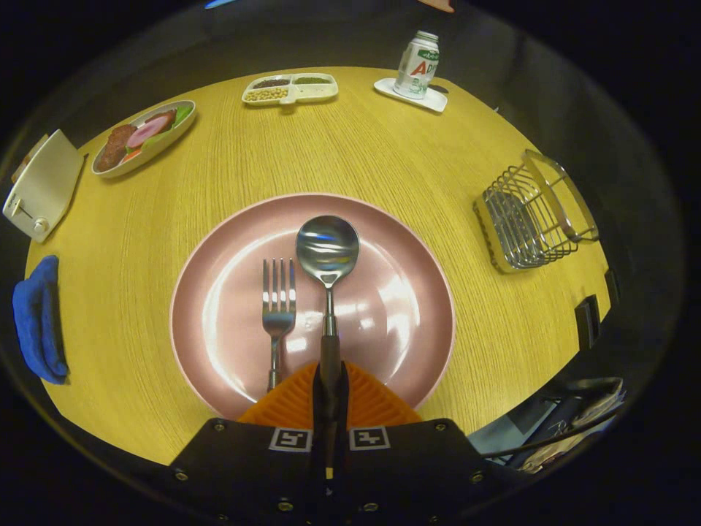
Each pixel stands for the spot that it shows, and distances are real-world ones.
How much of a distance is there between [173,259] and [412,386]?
228 millimetres

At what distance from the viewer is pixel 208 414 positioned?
0.12m

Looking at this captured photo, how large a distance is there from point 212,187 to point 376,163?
177 mm

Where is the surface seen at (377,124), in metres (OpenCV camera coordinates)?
(0.042, -0.223, 0.283)

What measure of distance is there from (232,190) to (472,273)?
24.8cm

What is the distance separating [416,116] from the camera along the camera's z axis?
0.31 metres

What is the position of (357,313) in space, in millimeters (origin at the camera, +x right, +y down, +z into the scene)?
(5, 41, 169)

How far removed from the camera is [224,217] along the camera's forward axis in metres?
0.19

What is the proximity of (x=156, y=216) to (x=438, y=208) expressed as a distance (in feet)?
0.96

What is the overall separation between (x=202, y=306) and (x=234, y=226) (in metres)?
0.07

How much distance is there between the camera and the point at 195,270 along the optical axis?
0.14 meters

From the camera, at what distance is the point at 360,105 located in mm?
304

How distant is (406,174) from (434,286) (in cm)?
15.0

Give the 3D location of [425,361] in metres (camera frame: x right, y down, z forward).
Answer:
(0.056, 0.081, 0.154)

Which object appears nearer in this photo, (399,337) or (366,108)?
(399,337)

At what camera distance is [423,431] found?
62 mm

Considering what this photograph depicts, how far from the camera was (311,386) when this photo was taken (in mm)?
106

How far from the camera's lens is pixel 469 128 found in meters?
0.33

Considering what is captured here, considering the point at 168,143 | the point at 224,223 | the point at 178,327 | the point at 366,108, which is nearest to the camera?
the point at 178,327

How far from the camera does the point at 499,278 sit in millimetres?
207

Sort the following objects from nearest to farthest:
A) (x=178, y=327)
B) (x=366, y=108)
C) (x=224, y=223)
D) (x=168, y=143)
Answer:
(x=178, y=327) < (x=224, y=223) < (x=168, y=143) < (x=366, y=108)

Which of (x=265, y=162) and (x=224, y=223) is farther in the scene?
(x=265, y=162)

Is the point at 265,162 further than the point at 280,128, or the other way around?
the point at 280,128
